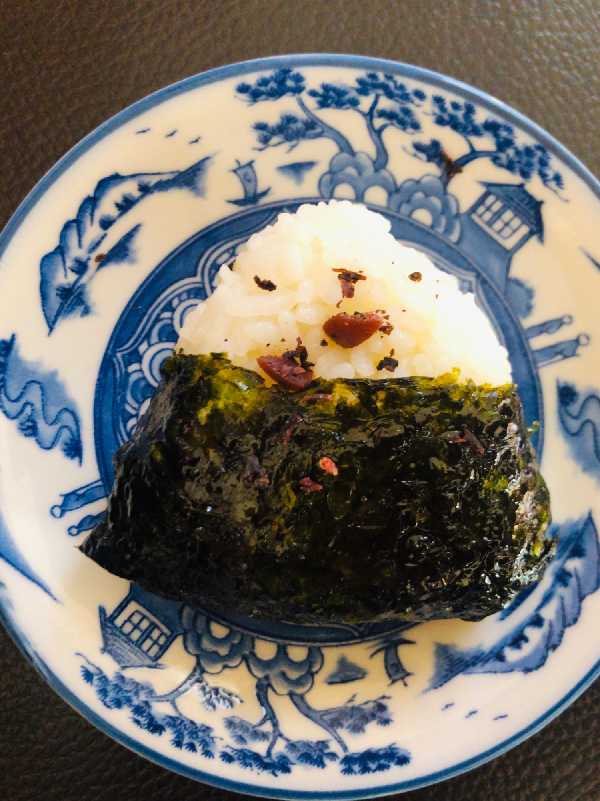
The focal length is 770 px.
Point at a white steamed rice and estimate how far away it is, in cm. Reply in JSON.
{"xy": [318, 294], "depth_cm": 17.1}
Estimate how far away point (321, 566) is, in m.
0.15
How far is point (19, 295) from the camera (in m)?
0.19
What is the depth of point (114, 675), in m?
0.18
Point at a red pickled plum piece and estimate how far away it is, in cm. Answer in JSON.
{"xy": [352, 327], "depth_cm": 16.5}
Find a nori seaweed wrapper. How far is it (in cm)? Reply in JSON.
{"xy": [343, 534], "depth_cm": 15.4}
